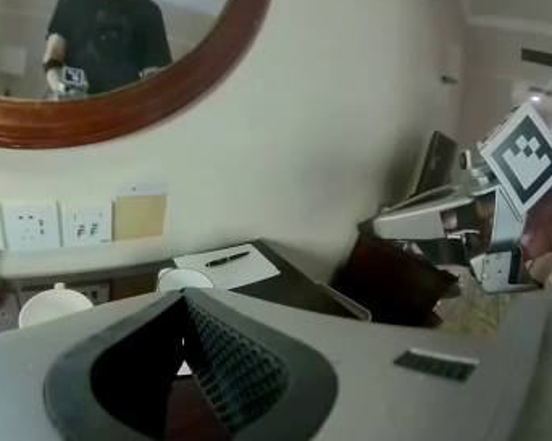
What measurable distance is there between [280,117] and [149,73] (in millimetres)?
335

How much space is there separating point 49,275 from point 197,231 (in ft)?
1.051

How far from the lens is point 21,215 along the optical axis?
0.242 m

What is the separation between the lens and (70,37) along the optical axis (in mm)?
182

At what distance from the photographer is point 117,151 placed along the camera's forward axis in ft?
1.052

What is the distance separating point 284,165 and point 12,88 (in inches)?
23.81

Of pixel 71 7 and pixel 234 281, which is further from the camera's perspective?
pixel 234 281

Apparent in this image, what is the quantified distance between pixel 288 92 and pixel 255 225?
1.139ft

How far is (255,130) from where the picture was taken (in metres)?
0.519

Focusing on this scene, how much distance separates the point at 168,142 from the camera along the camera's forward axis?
38.4cm

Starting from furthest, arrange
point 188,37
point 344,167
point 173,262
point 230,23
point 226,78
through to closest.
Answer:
point 344,167 > point 173,262 > point 226,78 > point 230,23 > point 188,37

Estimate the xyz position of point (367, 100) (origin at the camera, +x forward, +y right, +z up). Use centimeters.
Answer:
(84.3, 35.1, 40.6)

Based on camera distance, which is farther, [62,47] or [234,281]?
[234,281]

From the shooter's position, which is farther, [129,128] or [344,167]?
[344,167]

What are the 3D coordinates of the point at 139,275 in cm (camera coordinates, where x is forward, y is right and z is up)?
(42.1, -25.1, -11.7)

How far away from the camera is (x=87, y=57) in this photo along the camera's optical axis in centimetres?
21.2

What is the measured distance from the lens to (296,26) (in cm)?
47.7

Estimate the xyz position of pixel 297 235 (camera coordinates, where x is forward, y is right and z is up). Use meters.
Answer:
(0.852, 0.072, -0.048)

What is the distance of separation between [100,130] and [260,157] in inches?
14.52

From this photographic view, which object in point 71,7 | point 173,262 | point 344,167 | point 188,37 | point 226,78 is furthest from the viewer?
point 344,167

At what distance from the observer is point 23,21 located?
0.124 m

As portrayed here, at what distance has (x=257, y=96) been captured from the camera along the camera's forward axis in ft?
1.581

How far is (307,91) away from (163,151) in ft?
1.341
